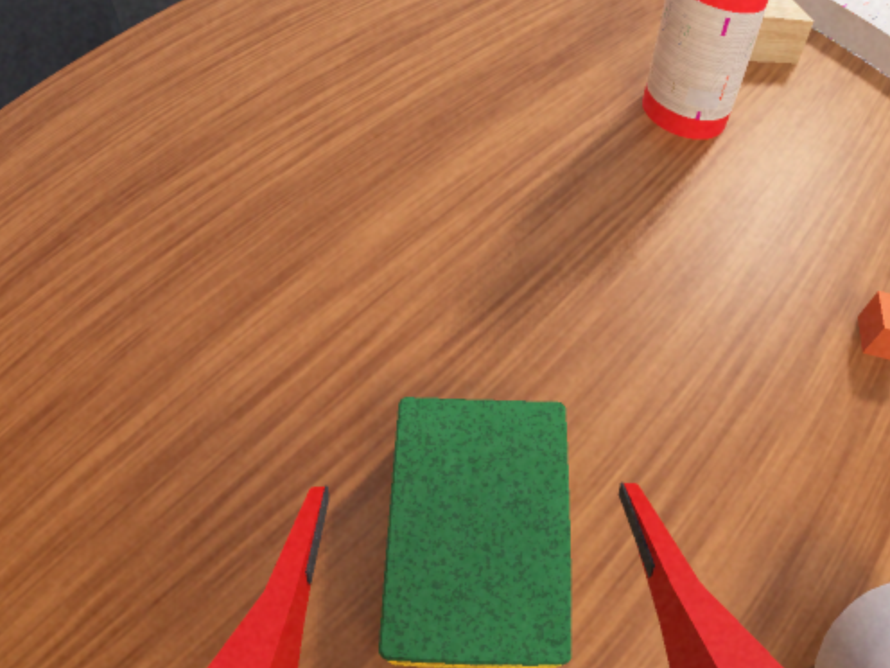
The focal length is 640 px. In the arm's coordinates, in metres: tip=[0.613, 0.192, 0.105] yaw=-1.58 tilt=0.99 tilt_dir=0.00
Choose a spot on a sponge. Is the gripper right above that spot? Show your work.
Sponge: at (478, 537)
Where the gripper would land if it went straight down: (471, 530)
Gap right in the image ≈ 0.002 m
Gap up in the image ≈ -0.003 m
Image right, in the arm's axes = (cos(yaw), sin(yaw)) = (cos(-1.58), sin(-1.58)) = (-0.009, -1.000)
Image up, in the arm's axes = (-sin(yaw), cos(yaw)) = (1.000, -0.009)
Move = gap right * image right + gap up * image up = 0.002 * (-0.009, -1.000) + (-0.003) * (1.000, -0.009) = (-0.003, -0.002) m
New position = tip + move = (0.613, 0.192) + (-0.003, -0.002) = (0.610, 0.190) m
Length of the move = sqrt((-0.003)^2 + (-0.002)^2) = 0.004 m
Lined up (within 0.02 m)? 0.004 < 0.02, so yes
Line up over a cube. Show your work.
Cube: at (889, 325)
Where the gripper would land if it went straight down: (471, 530)
Gap right in the image ≈ 0.199 m
Gap up in the image ≈ 0.082 m
Image right, in the arm's axes = (cos(yaw), sin(yaw)) = (cos(-1.58), sin(-1.58)) = (-0.009, -1.000)
Image up, in the arm's axes = (-sin(yaw), cos(yaw)) = (1.000, -0.009)
Move = gap right * image right + gap up * image up = 0.199 * (-0.009, -1.000) + 0.082 * (1.000, -0.009) = (0.080, -0.200) m
New position = tip + move = (0.613, 0.192) + (0.080, -0.200) = (0.693, -0.008) m
Length of the move = sqrt(0.080^2 + (-0.200)^2) = 0.215 m
Lined up to begin with (within 0.02 m)? 0.215 >= 0.02, so no
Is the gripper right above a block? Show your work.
Block: at (781, 31)
Where the gripper would land if it went straight down: (471, 530)
Gap right in the image ≈ 0.233 m
Gap up in the image ≈ 0.328 m
Image right, in the arm's axes = (cos(yaw), sin(yaw)) = (cos(-1.58), sin(-1.58)) = (-0.009, -1.000)
Image up, in the arm's axes = (-sin(yaw), cos(yaw)) = (1.000, -0.009)
Move = gap right * image right + gap up * image up = 0.233 * (-0.009, -1.000) + 0.328 * (1.000, -0.009) = (0.326, -0.236) m
New position = tip + move = (0.613, 0.192) + (0.326, -0.236) = (0.939, -0.044) m
Length of the move = sqrt(0.326^2 + (-0.236)^2) = 0.402 m
Lined up (within 0.02 m)? 0.402 >= 0.02, so no
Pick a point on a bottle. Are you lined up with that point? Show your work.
Bottle: at (709, 22)
Where the gripper would land if it went straight down: (471, 530)
Gap right in the image ≈ 0.130 m
Gap up in the image ≈ 0.232 m
Image right, in the arm's axes = (cos(yaw), sin(yaw)) = (cos(-1.58), sin(-1.58)) = (-0.009, -1.000)
Image up, in the arm's axes = (-sin(yaw), cos(yaw)) = (1.000, -0.009)
Move = gap right * image right + gap up * image up = 0.130 * (-0.009, -1.000) + 0.232 * (1.000, -0.009) = (0.231, -0.132) m
New position = tip + move = (0.613, 0.192) + (0.231, -0.132) = (0.844, 0.060) m
Length of the move = sqrt(0.231^2 + (-0.132)^2) = 0.266 m
Lined up (within 0.02 m)? 0.266 >= 0.02, so no
